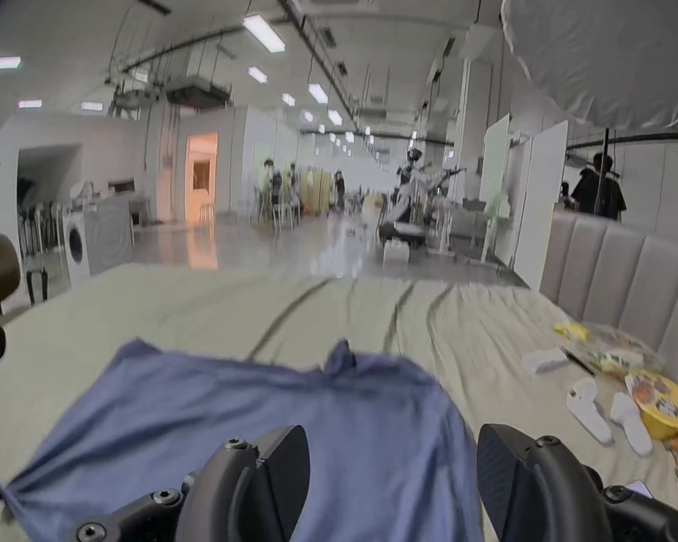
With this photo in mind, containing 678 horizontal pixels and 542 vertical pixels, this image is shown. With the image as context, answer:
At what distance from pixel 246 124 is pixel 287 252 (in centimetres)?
457.4

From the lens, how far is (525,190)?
2.847 metres

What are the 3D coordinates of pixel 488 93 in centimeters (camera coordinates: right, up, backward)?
(293.3, 395.3, -474.3)

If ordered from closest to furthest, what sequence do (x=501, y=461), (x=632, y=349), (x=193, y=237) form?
1. (x=501, y=461)
2. (x=632, y=349)
3. (x=193, y=237)

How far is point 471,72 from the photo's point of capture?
15.449ft

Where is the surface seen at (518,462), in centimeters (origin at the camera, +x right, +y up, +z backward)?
(4.2, -4.6, -4.8)

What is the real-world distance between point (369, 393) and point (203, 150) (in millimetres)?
8158

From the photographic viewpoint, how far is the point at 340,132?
7164mm

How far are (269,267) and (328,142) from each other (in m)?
5.207

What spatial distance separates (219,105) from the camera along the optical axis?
6406mm

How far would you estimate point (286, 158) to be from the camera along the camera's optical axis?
7358 millimetres

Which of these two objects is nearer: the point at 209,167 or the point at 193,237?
the point at 193,237

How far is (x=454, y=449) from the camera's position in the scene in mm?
297

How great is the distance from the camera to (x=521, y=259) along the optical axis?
281.8 centimetres

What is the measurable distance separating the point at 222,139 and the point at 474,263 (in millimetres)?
6712

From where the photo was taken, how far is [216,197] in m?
7.026

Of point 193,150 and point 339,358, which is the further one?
point 193,150

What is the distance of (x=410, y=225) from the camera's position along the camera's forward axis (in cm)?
419.1

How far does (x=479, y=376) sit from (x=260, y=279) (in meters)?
0.770

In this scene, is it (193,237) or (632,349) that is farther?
(193,237)

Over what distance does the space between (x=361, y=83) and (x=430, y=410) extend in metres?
8.438

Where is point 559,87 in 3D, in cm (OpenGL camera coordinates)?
(82.3, 80.0, -75.3)

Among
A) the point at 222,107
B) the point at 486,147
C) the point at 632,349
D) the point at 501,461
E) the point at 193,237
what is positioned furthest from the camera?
the point at 222,107
